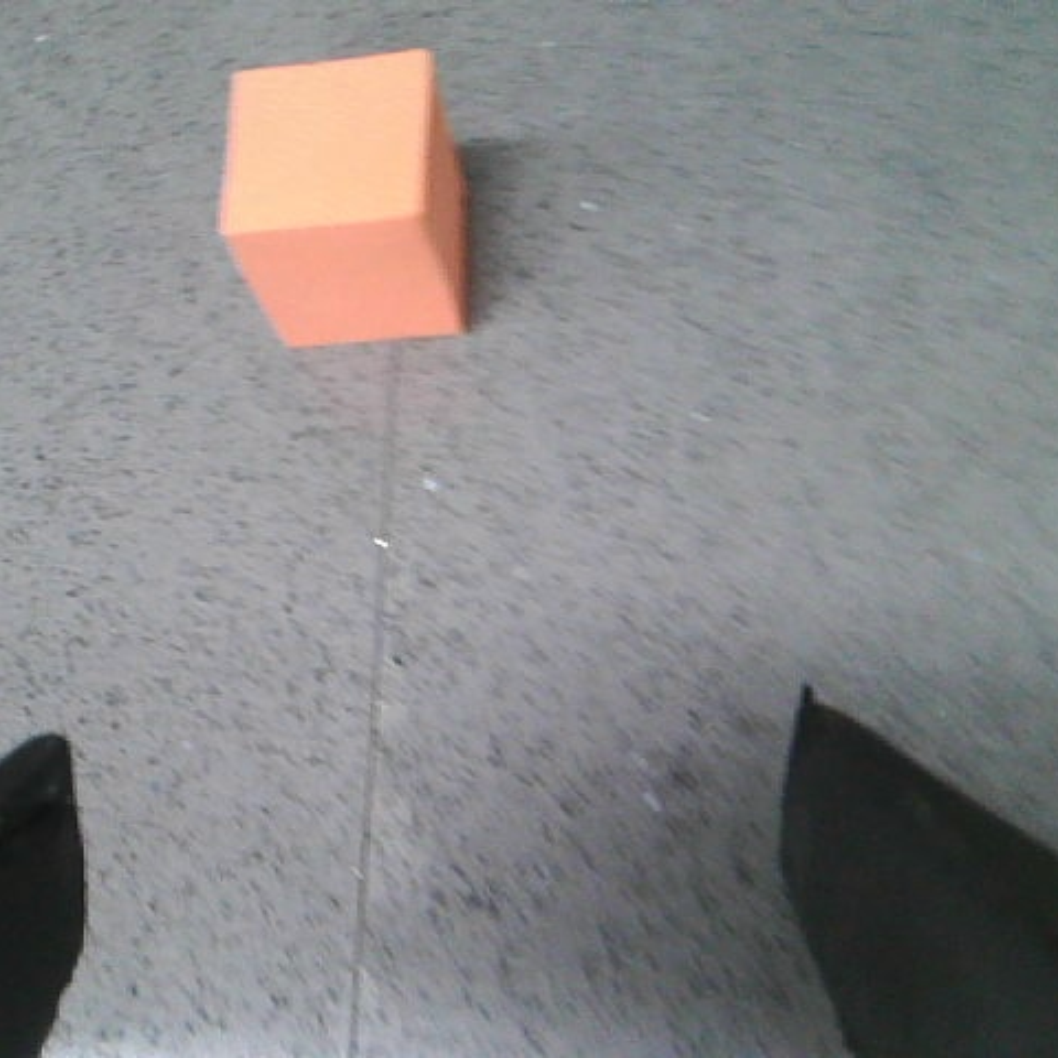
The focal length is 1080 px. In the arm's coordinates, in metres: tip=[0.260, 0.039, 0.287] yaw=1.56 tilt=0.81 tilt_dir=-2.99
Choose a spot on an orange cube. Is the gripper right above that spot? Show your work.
Orange cube: pixel (342, 210)
Going straight down, the gripper lands at: (560, 924)
Gap right in the image ≈ -0.042 m
Gap up in the image ≈ 0.184 m
Image right, in the arm's axes = (cos(yaw), sin(yaw)) = (cos(1.56), sin(1.56)) = (0.011, 1.000)
Image up, in the arm's axes = (-sin(yaw), cos(yaw)) = (-1.000, 0.011)
Move = gap right × image right + gap up × image up = -0.042 × (0.011, 1.000) + 0.184 × (-1.000, 0.011) = (-0.184, -0.040) m
New position = tip + move = (0.260, 0.039) + (-0.184, -0.040) = (0.076, -0.001) m
Distance to move = √((-0.184)² + (-0.040)²) = 0.188 m
Lined up (within 0.02 m)? 0.188 ≥ 0.02, so no
